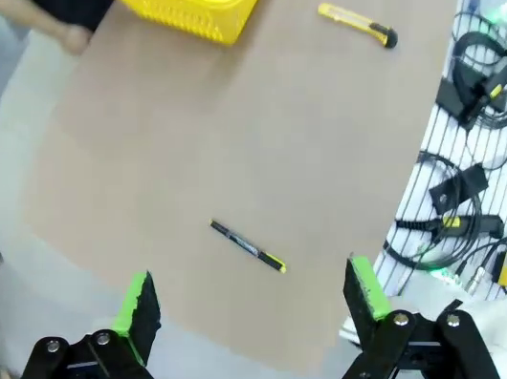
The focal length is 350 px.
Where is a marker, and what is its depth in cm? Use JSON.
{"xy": [266, 258], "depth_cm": 49.9}
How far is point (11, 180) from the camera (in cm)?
152.5
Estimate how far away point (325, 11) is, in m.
0.526
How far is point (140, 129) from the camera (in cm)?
54.7
